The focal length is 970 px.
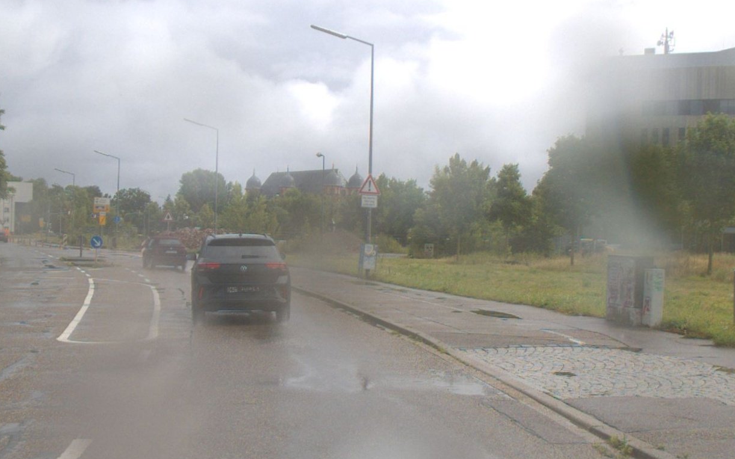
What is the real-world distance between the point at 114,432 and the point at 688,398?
5273 millimetres

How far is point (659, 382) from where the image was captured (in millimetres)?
10399

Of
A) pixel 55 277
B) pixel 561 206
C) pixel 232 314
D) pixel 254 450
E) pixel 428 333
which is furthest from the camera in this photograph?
pixel 561 206

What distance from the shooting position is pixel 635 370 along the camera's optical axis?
1112 centimetres

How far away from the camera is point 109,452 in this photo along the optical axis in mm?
6870

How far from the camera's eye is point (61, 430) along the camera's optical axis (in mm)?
7627

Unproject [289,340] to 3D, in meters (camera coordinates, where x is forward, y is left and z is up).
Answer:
(14.37, 1.16, -1.57)

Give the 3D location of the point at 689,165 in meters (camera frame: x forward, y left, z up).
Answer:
(40.59, -13.13, 2.48)

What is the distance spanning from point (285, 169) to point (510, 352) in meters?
24.0

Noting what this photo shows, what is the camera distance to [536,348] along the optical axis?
43.1 ft

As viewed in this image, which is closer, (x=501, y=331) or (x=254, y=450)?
(x=254, y=450)

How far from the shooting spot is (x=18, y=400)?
930 centimetres

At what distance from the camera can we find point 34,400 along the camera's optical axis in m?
9.14

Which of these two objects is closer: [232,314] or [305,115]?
[232,314]

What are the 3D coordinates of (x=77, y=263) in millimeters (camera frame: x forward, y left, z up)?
(45046, 13626, -1502)

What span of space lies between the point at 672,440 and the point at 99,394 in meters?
5.27

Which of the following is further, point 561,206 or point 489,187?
point 489,187

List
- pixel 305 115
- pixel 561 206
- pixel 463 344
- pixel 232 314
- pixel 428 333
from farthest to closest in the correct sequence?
pixel 561 206
pixel 305 115
pixel 232 314
pixel 428 333
pixel 463 344

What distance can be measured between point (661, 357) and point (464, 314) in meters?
5.94

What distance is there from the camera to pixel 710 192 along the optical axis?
4060 centimetres

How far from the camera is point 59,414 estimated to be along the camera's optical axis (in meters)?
8.14

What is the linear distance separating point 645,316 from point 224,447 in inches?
433

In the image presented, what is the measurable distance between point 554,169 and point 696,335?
3847 cm
